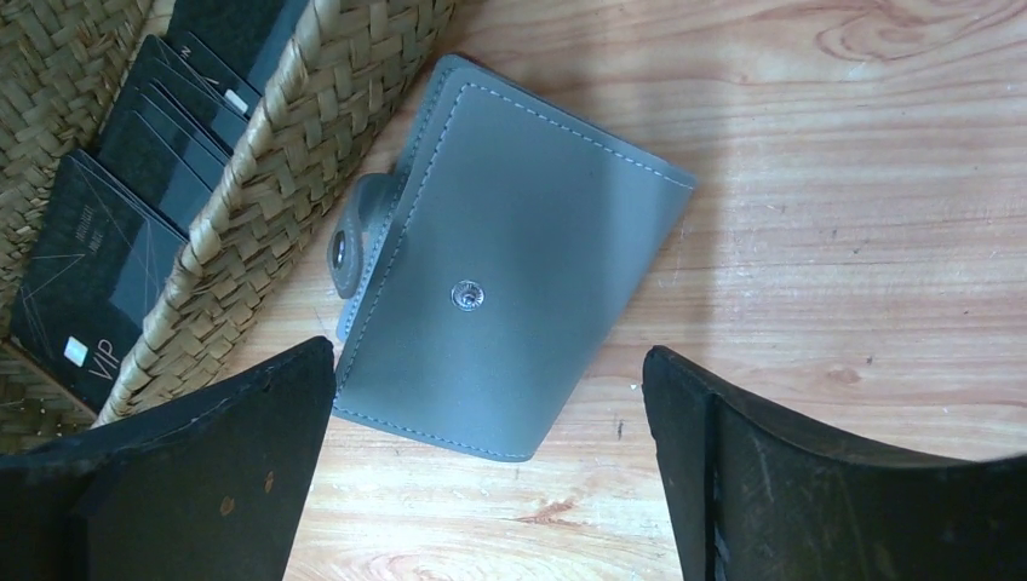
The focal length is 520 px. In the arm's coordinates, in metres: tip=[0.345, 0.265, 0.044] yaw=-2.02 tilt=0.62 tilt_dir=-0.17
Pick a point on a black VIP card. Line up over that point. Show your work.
Black VIP card: pixel (104, 248)
Going straight down, the gripper lands at: (487, 350)
Gap right in the picture ≈ -0.143 m
Gap up in the picture ≈ 0.022 m
Picture right, in the arm's axes = (cos(yaw), sin(yaw)) = (cos(-2.02), sin(-2.02)) = (-0.434, -0.901)
Picture up, in the arm's axes = (-sin(yaw), cos(yaw)) = (0.901, -0.434)
Move = gap right × picture right + gap up × picture up = -0.143 × (-0.434, -0.901) + 0.022 × (0.901, -0.434) = (0.082, 0.119) m
Goal = tip + move = (0.345, 0.265) + (0.082, 0.119) = (0.427, 0.384) m
Length of the move = √(0.082² + 0.119²) = 0.145 m
Lined up before moving (within 0.02 m)? 0.145 ≥ 0.02, so no
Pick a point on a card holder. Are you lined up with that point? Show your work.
Card holder: pixel (493, 248)
Going straight down, the gripper lands at: (487, 350)
Gap right in the picture ≈ 0.004 m
Gap up in the picture ≈ 0.032 m
Picture right, in the arm's axes = (cos(yaw), sin(yaw)) = (cos(-2.02), sin(-2.02)) = (-0.434, -0.901)
Picture up, in the arm's axes = (-sin(yaw), cos(yaw)) = (0.901, -0.434)
Move = gap right × picture right + gap up × picture up = 0.004 × (-0.434, -0.901) + 0.032 × (0.901, -0.434) = (0.027, -0.017) m
Goal = tip + move = (0.345, 0.265) + (0.027, -0.017) = (0.372, 0.248) m
Length of the move = √(0.027² + (-0.017)²) = 0.032 m
Lined up (within 0.02 m)? 0.032 ≥ 0.02, so no
